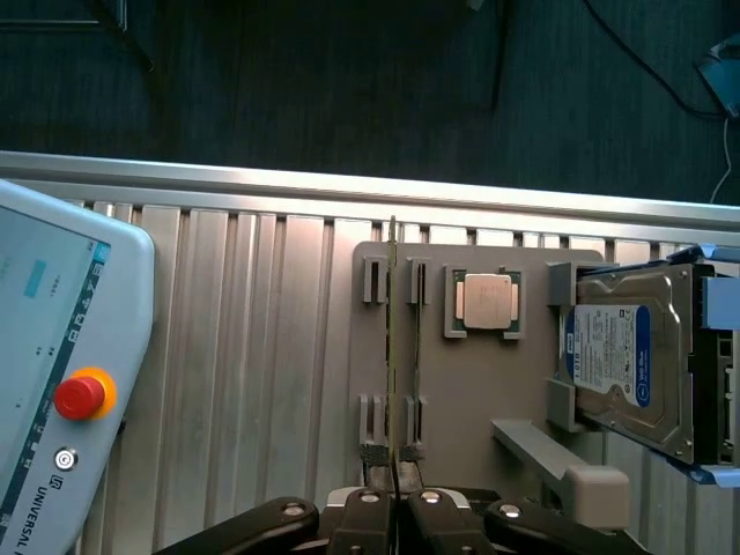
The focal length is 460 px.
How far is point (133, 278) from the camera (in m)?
0.331
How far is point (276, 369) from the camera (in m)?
0.371
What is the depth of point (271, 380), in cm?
37.1
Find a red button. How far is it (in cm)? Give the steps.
Location: (78, 396)
Edges: (79, 377), (79, 420)
Size in pixels = 420 − 377 = 43 px
True size ≈ 2.9 cm
Distance from the camera = focal length × true size / size in pixels = 460 × 2.9 / 43 = 31.0 cm
